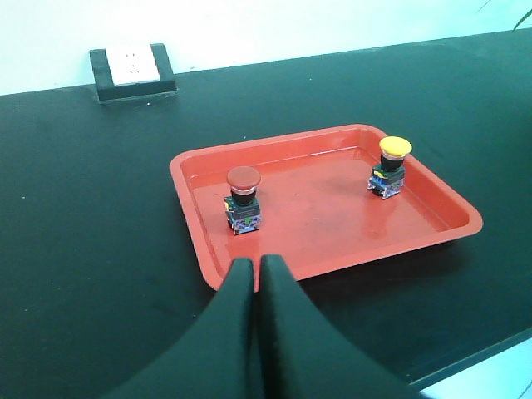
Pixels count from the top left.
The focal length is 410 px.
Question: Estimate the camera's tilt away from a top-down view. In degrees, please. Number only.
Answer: 51

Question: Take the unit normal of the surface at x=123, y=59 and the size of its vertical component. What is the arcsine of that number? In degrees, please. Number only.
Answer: 60

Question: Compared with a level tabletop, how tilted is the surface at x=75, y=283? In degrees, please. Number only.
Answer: 0

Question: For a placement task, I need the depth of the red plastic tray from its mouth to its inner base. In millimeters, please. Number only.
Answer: 30

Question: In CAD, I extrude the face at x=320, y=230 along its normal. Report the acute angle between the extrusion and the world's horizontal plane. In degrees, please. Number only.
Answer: 90

